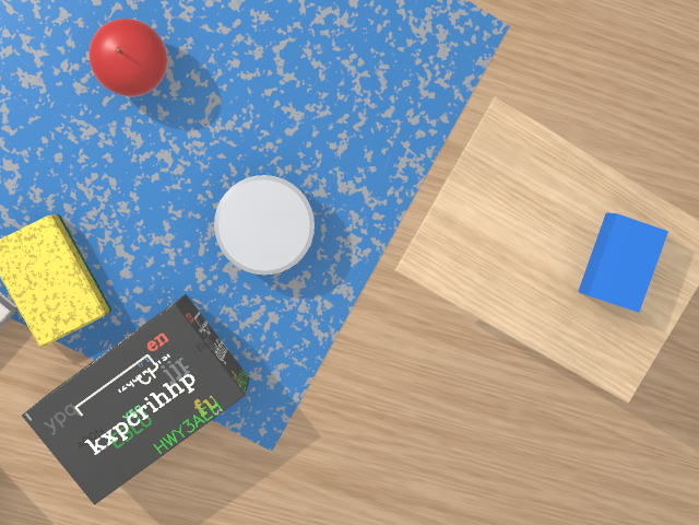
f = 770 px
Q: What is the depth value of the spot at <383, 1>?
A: 27 inches.
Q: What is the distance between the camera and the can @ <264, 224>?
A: 26 inches.
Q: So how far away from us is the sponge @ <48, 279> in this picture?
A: 26 inches.
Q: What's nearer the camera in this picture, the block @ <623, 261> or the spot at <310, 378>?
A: The block @ <623, 261>.
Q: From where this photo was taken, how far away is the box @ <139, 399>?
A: 25 inches.
